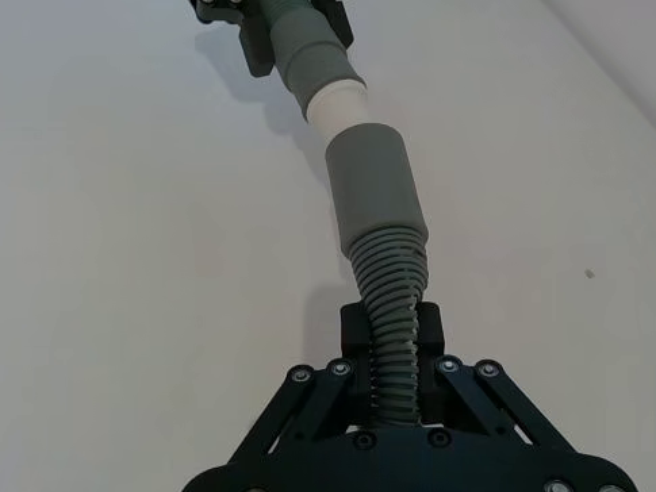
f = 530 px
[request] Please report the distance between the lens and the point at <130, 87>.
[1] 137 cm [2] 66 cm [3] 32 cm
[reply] 3
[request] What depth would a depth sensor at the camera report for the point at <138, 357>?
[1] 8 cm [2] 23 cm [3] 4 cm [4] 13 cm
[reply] 2
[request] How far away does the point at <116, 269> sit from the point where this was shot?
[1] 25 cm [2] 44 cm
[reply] 1
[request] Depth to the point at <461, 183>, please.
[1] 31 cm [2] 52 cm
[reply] 1
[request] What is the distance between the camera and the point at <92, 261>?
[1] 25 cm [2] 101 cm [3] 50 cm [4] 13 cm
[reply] 1
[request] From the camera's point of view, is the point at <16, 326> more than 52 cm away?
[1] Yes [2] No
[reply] 2
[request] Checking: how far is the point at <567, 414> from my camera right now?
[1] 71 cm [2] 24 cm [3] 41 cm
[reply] 2
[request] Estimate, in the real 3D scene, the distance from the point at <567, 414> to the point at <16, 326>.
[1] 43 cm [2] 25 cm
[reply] 2
